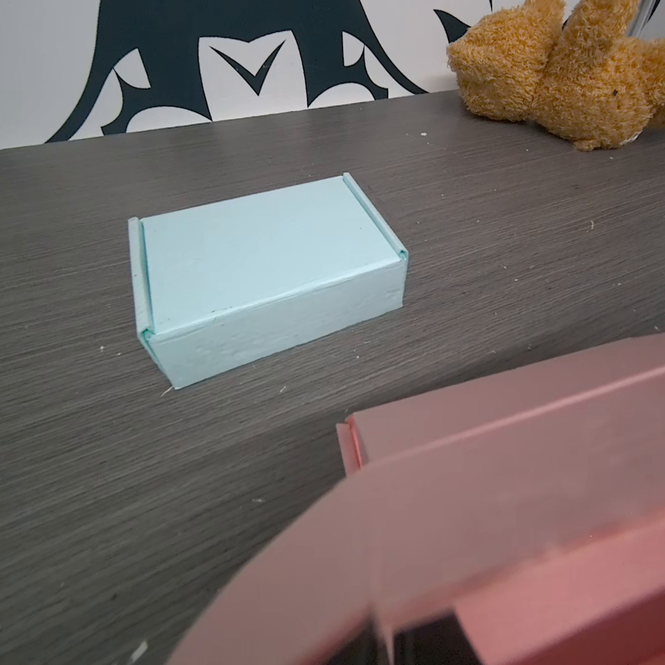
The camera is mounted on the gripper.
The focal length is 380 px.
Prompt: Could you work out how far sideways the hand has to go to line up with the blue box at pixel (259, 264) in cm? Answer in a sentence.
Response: The horizontal offset in the image from the tool tip to the blue box is 7.1 cm left.

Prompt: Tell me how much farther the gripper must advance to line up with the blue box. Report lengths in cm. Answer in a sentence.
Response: Measured along the approach axis, the fingertips are short of the blue box by 15.4 cm.

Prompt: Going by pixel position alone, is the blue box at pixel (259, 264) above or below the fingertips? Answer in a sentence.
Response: The blue box at pixel (259, 264) appears above the fingertips in the photo.

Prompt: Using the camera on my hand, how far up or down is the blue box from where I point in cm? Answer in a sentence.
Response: On the wrist cam picture, the blue box is away from where the fingers aim, vertically, by 0.6 cm up.

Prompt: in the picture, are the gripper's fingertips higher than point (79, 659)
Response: Yes.

